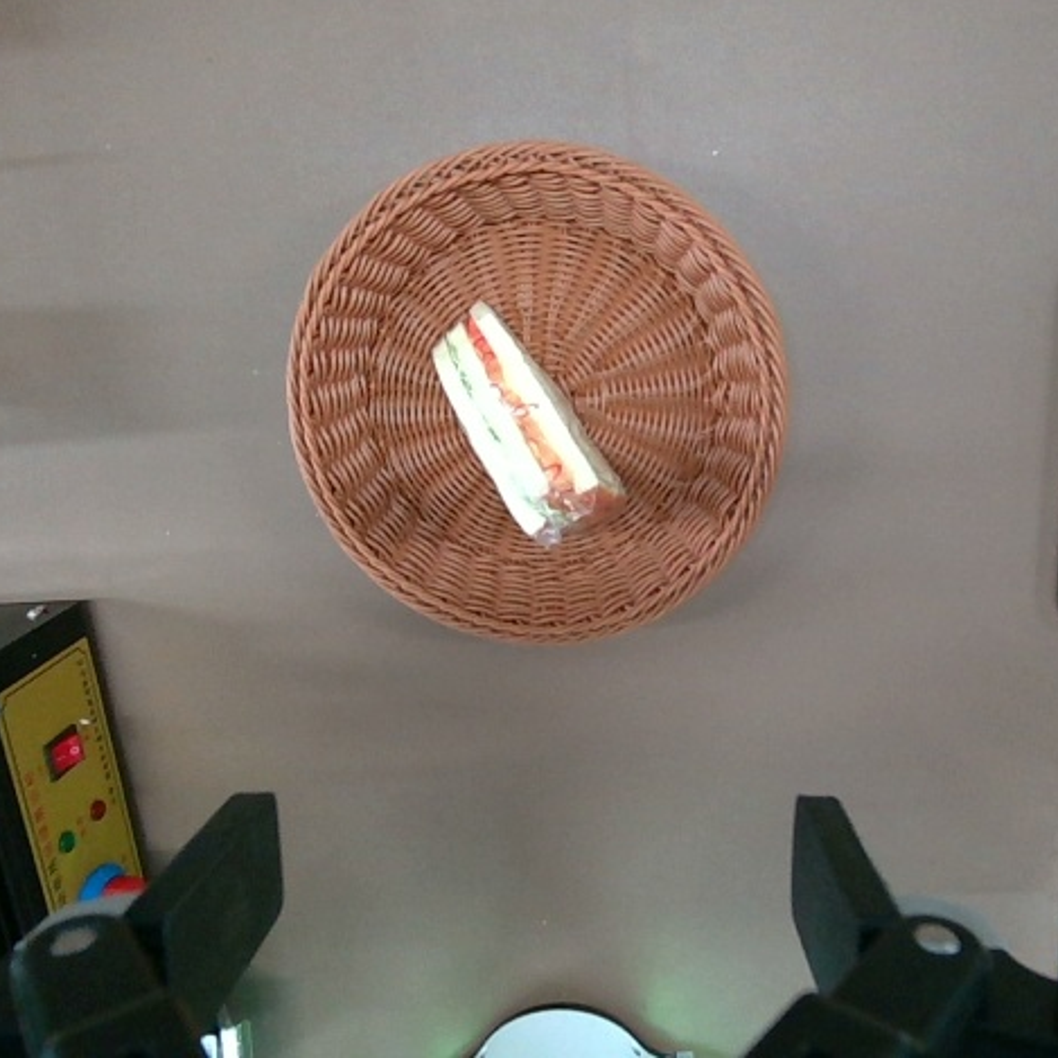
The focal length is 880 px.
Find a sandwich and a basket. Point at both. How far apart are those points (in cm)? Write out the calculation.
Sandwich: pixel (529, 425), depth ~ 47.8 cm
Basket: pixel (366, 337), depth ~ 53.9 cm
Offset across the image ~ 12.2 cm
Depth offset = 53.9 - 47.8 = 6.1 cm
Distance = sqrt(offset across the image**2 + depth offset**2) = sqrt(12.2**2 + 6.1**2) = 13.6 cm
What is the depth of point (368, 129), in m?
0.526
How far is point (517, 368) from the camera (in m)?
0.492
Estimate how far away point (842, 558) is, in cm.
59.3
